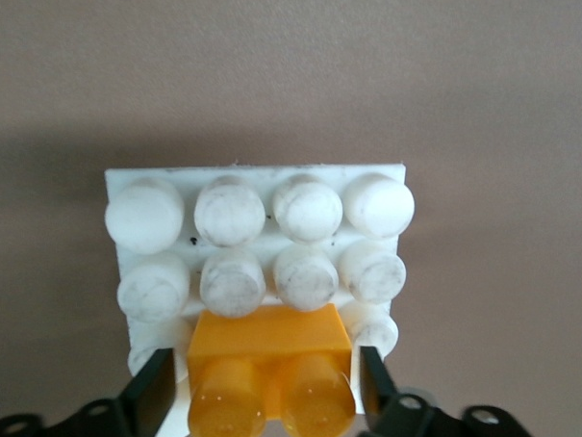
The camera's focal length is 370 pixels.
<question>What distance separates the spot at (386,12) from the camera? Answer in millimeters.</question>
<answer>151</answer>
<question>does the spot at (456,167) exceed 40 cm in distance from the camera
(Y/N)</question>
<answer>N</answer>
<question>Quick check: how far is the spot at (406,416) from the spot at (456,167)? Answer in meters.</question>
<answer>0.120</answer>
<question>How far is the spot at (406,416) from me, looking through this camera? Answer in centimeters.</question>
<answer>10.3</answer>
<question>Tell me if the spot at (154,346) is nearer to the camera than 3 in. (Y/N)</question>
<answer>N</answer>
